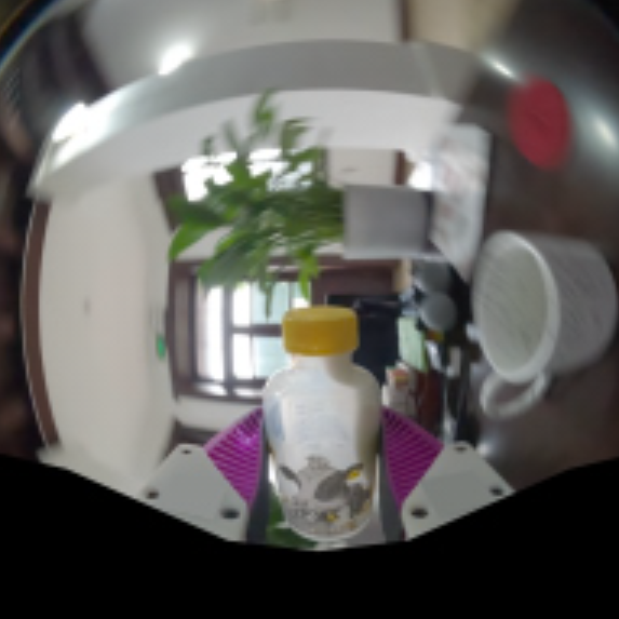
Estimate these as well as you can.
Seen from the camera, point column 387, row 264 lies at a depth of three thousand six hundred seventeen millimetres.
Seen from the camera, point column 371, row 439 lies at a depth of one hundred twelve millimetres.
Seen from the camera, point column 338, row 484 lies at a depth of one hundred seven millimetres.
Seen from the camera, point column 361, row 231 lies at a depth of five hundred sixty-one millimetres.
